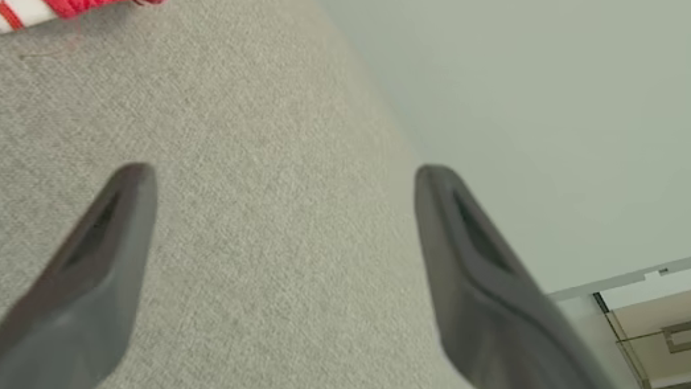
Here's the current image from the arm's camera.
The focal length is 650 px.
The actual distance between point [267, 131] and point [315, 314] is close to 8.1cm.
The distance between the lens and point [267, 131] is 28.1cm.
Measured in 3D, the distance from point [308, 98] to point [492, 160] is 59.6cm.
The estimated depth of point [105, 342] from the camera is 7.7cm.
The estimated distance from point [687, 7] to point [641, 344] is 344.9cm.
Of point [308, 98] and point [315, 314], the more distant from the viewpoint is point [308, 98].
